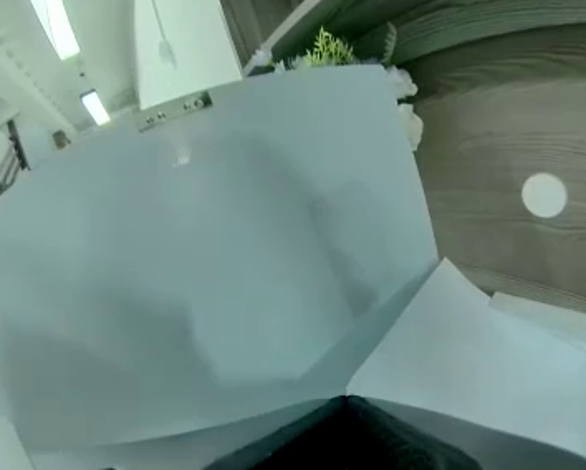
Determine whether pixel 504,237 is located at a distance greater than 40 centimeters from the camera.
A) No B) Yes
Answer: A) No
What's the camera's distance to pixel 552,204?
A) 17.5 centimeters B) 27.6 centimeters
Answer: A) 17.5 centimeters
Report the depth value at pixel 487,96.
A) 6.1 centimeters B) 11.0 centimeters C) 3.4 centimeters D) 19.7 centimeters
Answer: D) 19.7 centimeters
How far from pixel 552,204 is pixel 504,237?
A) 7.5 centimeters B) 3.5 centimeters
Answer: A) 7.5 centimeters
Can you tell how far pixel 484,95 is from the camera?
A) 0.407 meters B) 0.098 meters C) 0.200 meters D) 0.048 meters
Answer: C) 0.200 meters
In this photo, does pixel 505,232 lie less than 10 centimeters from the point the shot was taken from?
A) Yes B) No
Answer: B) No
